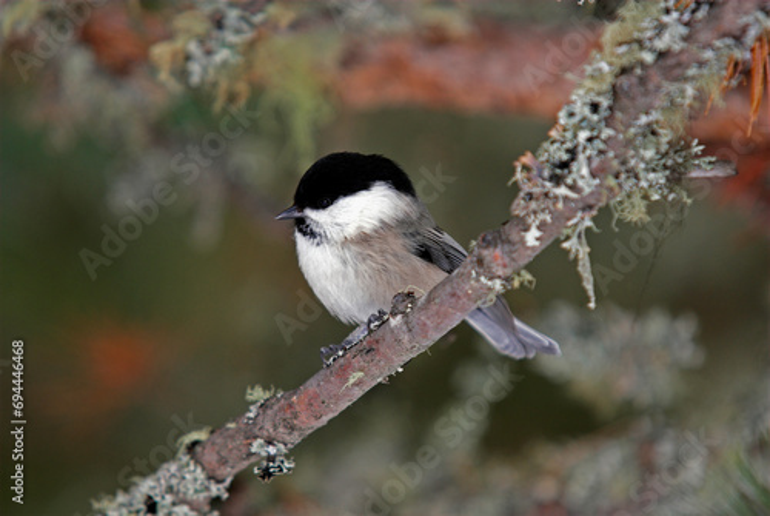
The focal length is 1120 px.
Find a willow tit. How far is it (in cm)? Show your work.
Location: (384, 248)
Endpoints: (297, 187), (559, 353)
Size in pixels = √((559 - 297)² + (353 - 187)²) = 310 px
Real size ≈ 10.2 cm
Depth = focal length · real size / size in pixels = 1120 · 10.2 / 310 = 36.9 cm
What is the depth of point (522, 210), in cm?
25.0
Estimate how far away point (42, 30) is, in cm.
39.9
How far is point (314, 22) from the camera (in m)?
0.395
